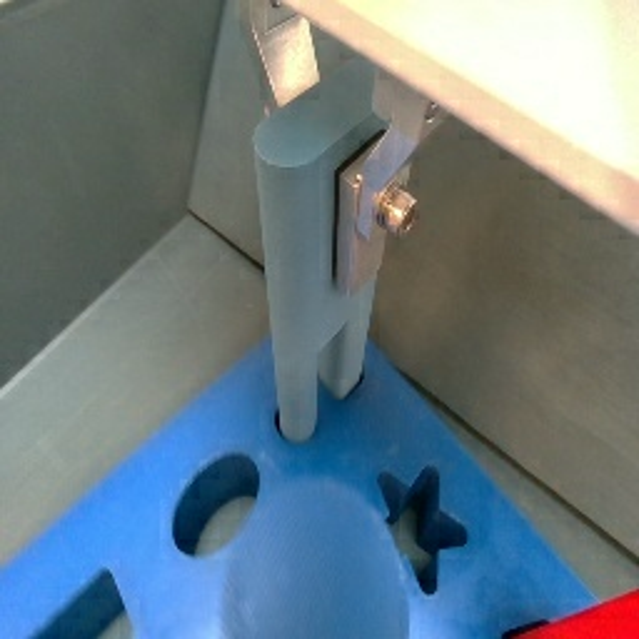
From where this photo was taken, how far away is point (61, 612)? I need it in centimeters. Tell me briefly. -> Approximately 16.6 centimeters.
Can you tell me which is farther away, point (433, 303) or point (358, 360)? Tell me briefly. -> Point (433, 303) is further.
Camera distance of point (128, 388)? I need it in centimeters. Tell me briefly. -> Estimated at 27.3 centimeters.
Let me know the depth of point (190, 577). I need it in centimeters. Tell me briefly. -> About 17.6 centimeters from the camera.
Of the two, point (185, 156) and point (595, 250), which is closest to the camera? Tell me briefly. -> Point (595, 250) is nearer.
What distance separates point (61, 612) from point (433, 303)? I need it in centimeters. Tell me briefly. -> Best guess: 23.7 centimeters.
